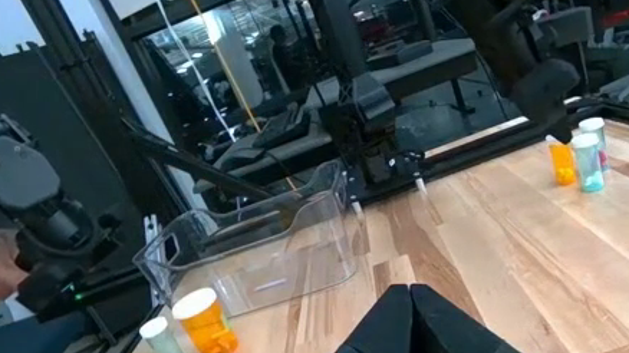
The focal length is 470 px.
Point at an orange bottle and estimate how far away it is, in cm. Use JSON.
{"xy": [198, 309], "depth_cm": 45.2}
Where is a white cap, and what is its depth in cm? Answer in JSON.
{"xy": [592, 124], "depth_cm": 56.1}
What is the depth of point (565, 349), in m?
0.328
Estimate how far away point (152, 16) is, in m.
3.519
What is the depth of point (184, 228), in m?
0.659
